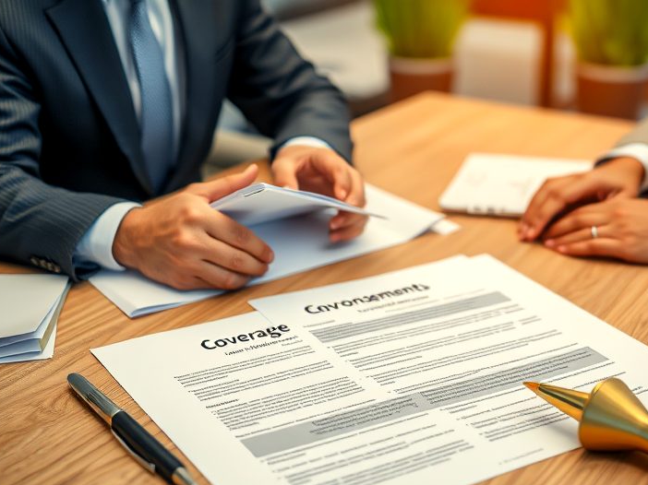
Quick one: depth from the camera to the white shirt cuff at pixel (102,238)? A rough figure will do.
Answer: 107 cm.
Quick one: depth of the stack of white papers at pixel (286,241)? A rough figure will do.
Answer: 116 cm.
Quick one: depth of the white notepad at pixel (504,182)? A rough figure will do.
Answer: 128 cm.
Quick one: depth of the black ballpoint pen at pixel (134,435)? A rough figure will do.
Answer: 85 cm.
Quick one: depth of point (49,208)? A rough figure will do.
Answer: 110 cm.
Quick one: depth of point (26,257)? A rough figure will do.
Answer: 109 cm.
